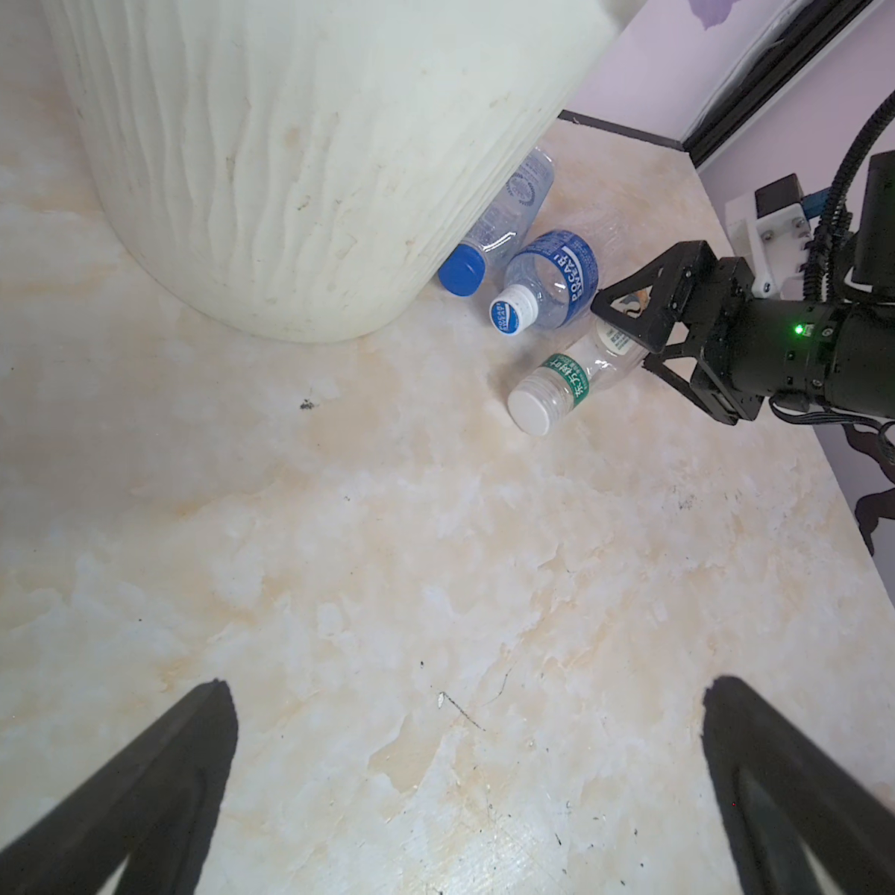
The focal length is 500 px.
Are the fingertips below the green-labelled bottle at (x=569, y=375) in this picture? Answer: yes
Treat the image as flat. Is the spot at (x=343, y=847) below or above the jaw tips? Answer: below
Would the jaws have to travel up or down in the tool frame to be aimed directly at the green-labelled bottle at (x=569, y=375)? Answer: down
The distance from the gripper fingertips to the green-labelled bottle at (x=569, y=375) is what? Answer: 0.290 meters
